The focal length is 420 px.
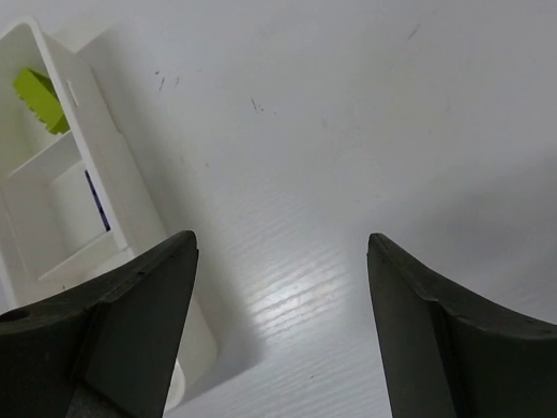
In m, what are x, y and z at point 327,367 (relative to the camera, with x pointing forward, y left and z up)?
(0.274, -0.032, -0.101)

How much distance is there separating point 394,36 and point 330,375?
0.753ft

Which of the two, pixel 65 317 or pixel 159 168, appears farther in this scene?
pixel 159 168

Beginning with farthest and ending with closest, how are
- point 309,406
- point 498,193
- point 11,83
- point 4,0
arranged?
point 4,0 > point 11,83 > point 309,406 > point 498,193

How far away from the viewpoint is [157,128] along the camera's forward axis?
33.4 cm

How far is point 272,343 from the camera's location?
28.7 cm

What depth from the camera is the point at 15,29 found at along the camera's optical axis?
0.31m

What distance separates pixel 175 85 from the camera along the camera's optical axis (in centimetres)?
33.3

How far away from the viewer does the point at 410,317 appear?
0.299 feet

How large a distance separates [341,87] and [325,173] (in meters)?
0.06

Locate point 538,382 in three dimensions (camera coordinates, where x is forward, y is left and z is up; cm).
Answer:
(4.8, -3.0, -2.0)

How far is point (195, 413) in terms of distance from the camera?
301 millimetres

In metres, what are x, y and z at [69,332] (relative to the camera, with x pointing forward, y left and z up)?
(0.071, 0.034, -0.020)

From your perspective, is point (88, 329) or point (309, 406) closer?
point (88, 329)

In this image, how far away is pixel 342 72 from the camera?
28.9 centimetres

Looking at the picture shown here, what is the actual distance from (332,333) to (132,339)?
0.648ft

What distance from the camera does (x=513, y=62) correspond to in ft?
0.83

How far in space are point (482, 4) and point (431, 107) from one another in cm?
7.6

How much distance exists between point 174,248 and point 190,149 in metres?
0.21

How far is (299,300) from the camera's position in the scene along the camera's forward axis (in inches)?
11.17

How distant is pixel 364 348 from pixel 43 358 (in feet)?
0.76

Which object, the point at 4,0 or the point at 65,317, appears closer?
the point at 65,317

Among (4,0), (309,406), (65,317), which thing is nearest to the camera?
(65,317)
